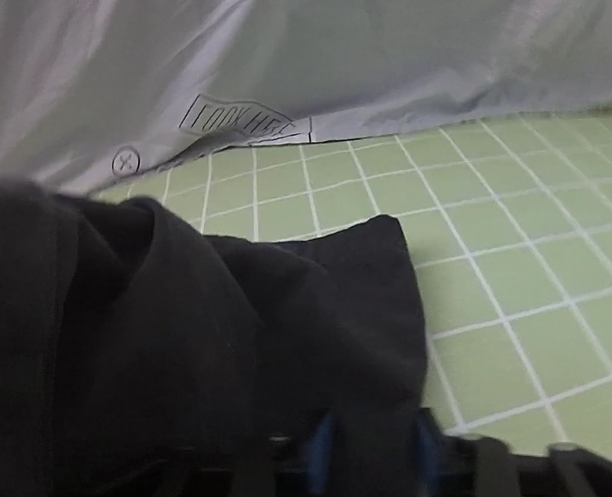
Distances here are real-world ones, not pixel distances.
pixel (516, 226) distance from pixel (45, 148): 15 inches.
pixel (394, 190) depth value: 11 inches.
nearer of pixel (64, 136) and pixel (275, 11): Pixel (275, 11).
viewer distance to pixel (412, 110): 13 inches.
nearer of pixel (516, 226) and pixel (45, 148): Pixel (516, 226).
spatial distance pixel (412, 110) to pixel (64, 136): 12 inches.
